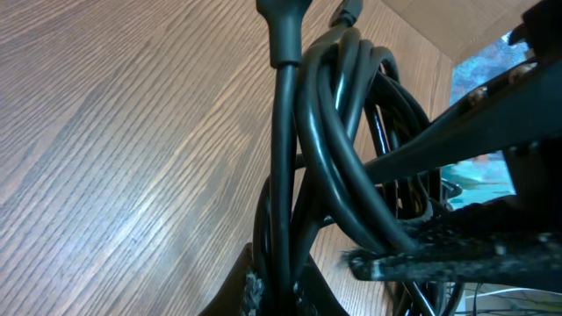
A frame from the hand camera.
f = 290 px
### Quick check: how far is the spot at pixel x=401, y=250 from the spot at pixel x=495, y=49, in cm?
84.7 cm

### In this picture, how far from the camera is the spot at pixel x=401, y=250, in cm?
7.1 cm

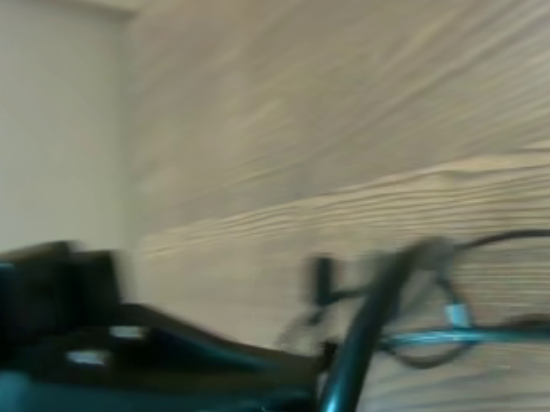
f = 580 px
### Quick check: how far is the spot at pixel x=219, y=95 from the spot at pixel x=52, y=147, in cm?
36.3 cm

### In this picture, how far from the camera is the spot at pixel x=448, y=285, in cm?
46.1 cm

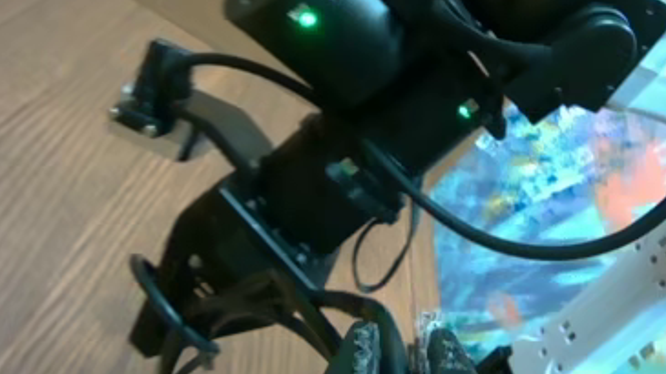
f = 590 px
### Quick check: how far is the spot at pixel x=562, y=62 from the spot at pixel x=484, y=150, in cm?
81.6 cm

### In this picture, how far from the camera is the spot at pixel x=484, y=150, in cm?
102.4 cm

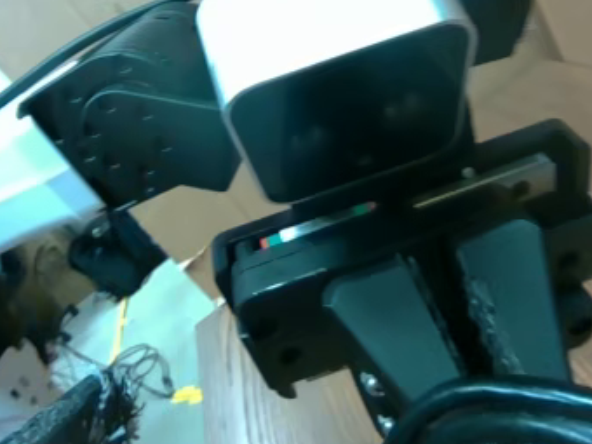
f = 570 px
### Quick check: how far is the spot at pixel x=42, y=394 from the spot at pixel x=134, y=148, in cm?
25.4 cm

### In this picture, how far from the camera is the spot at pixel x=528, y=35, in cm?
99.5 cm

